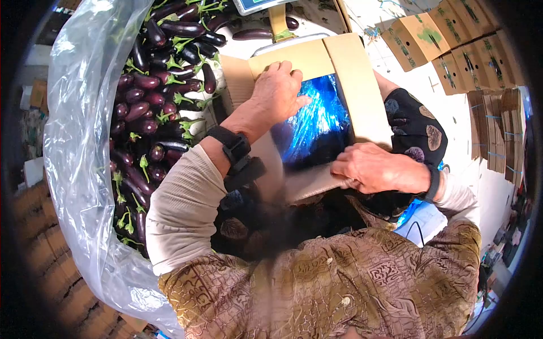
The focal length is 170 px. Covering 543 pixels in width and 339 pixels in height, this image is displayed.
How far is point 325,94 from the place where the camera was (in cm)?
36.5

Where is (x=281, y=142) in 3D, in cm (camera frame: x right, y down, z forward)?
(2.0, -4.1, 39.5)

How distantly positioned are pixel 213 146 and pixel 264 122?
0.259ft

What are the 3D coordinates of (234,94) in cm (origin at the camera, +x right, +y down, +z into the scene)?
(-7.0, -12.0, 29.5)

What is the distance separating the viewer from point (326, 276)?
207 mm

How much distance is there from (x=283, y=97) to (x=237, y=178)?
0.14 m

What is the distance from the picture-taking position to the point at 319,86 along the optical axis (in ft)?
1.18

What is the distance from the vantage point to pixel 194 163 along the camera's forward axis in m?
0.20

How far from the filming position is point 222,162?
0.21 m

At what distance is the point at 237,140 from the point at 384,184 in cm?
22.5

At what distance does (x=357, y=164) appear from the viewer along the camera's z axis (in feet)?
0.81

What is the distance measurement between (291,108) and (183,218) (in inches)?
8.99

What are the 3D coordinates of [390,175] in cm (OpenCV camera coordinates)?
(17.7, 2.4, 21.7)

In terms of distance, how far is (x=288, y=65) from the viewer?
289 mm

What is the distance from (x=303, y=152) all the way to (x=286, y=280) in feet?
0.94

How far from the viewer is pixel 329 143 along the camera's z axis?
408 millimetres

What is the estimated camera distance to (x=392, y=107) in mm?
384
